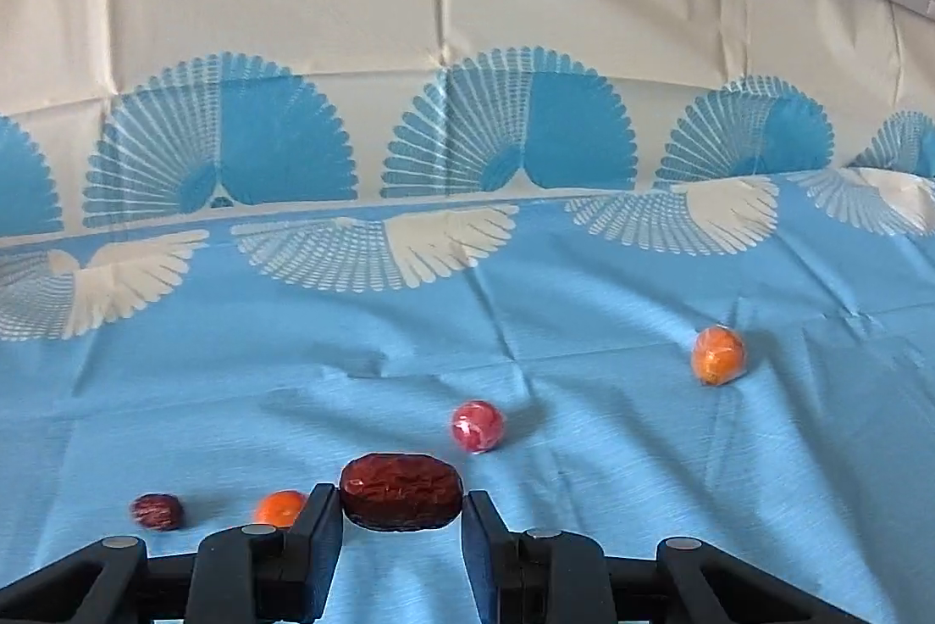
**Question:** If the box drawn around the small orange fruit located at <721, 354> is expanded until it covers the dark red date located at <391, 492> too, which vertical edge of the box stays where it was, the left or right one?
**Answer:** right

**Question:** Suppose the small orange fruit located at <721, 354> and the dark red date traded spots. Would the small orange fruit located at <721, 354> then be farther from the camera than the dark red date?
**Answer:** no

**Question:** From the camera's view, which of the two is not the rightmost: the small orange fruit located at <721, 354> or the dark red date?
**Answer:** the dark red date

**Question:** To centre the blue cloth located at <890, 458>, which direction would be productive to pan, left or right?
**Answer:** right

**Question:** If the camera focused exactly on the dark red date, would the small orange fruit located at <721, 354> be blurred because it lies in front of the focus or behind the focus?
**Answer:** behind the focus

